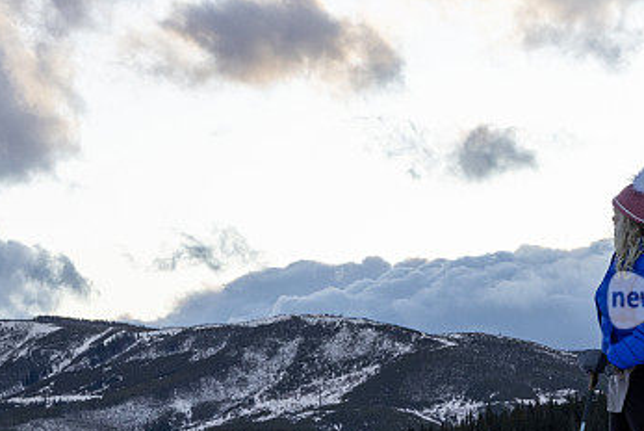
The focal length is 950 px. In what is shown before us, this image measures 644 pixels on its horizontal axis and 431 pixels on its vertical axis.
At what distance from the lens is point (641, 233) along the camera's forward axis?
698cm

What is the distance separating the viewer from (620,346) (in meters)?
6.71

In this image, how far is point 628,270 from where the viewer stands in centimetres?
689

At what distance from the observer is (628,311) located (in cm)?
675

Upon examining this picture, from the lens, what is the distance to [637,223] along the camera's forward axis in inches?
274

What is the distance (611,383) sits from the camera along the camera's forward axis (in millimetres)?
6852
